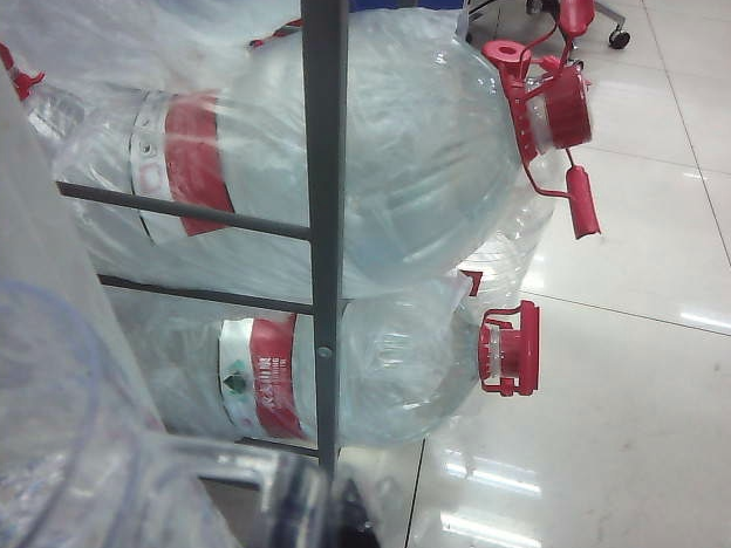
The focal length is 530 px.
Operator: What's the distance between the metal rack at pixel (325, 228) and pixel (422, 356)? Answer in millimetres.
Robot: 295 millimetres.
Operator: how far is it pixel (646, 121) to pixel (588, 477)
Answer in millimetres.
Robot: 1138 millimetres.
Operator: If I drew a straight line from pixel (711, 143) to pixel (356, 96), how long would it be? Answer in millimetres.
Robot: 1470 millimetres.
